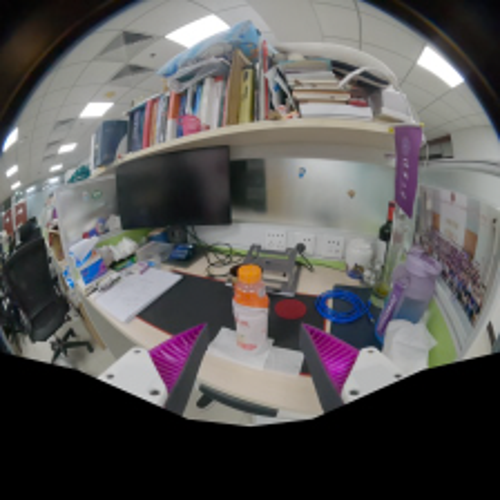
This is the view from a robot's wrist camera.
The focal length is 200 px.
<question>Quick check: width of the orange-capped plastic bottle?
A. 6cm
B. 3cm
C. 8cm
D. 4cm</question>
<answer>A.</answer>
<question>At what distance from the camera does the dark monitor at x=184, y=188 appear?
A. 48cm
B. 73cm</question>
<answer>B.</answer>
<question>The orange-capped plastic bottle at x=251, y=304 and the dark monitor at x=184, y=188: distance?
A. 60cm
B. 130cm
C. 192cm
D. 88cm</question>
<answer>A.</answer>
